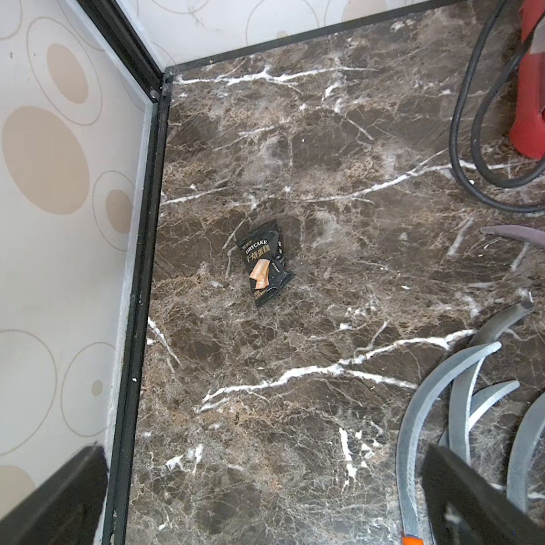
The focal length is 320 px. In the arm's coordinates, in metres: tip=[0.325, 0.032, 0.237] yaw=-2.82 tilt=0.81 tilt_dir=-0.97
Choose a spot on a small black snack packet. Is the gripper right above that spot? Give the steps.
Small black snack packet: pixel (265, 265)
Where the gripper would land: (331, 412)
Error right in the image ~ -0.059 m
Error up in the image ~ 0.137 m
Image right, in the arm's axes = (cos(yaw), sin(yaw)) = (cos(-2.82), sin(-2.82)) = (-0.949, -0.316)
Image up, in the arm's axes = (-sin(yaw), cos(yaw)) = (0.316, -0.949)
Move = error right * image right + error up * image up = -0.059 * (-0.949, -0.316) + 0.137 * (0.316, -0.949) = (0.099, -0.111) m
Goal = tip + move = (0.325, 0.032) + (0.099, -0.111) = (0.424, -0.079) m
Length of the move = sqrt(0.099**2 + (-0.111)**2) = 0.149 m
Lined up (within 0.02 m)? 0.149 >= 0.02, so no
